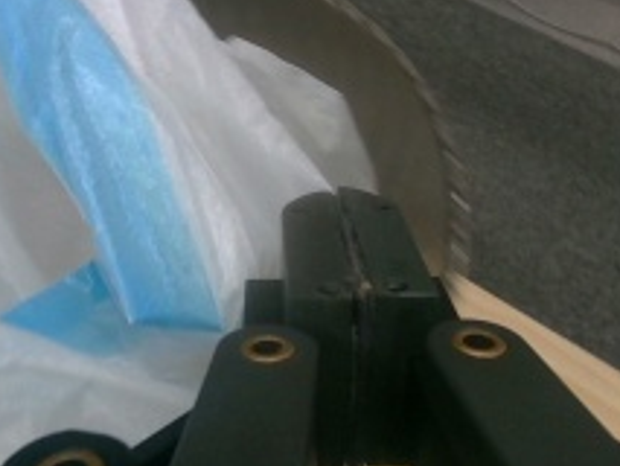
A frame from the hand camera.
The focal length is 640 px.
So which is further, the spot at pixel (446, 18) or the spot at pixel (228, 429)?
=> spot at pixel (446, 18)
Distance of the spot at pixel (417, 292) from the lens (m)? Leave out the unit.
=> 0.08
Compute the depth difference, the spot at pixel (461, 74) minus the spot at pixel (443, 380). Measure in m. Leave out the unit.
=> 1.33
Please report the distance between the lens and the spot at pixel (490, 80). Measure in m. Leave out the unit.
=> 1.40
Say how far the spot at pixel (490, 80) is from the spot at pixel (446, 18). Measure in m. Leave out the unit.
=> 0.21
How far off is the spot at pixel (507, 147) from whoever took this picture (m)? Leave out the unit.
=> 1.30
